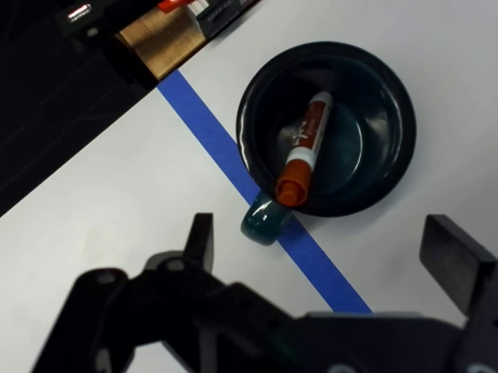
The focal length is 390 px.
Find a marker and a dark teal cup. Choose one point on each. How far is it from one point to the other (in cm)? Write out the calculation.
Marker: pixel (293, 185), depth ≈ 20.9 cm
Dark teal cup: pixel (370, 131), depth ≈ 27.7 cm
Difference across the image ≈ 7.5 cm
Depth difference = 27.7 - 20.9 = 6.8 cm
Straight-line distance = √(difference across the image² + depth difference²) = √(7.5² + 6.8²) = 10.1 cm
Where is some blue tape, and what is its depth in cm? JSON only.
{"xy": [314, 263], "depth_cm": 31.2}
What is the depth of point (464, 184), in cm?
30.5
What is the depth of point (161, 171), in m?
0.33
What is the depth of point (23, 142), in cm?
113.8
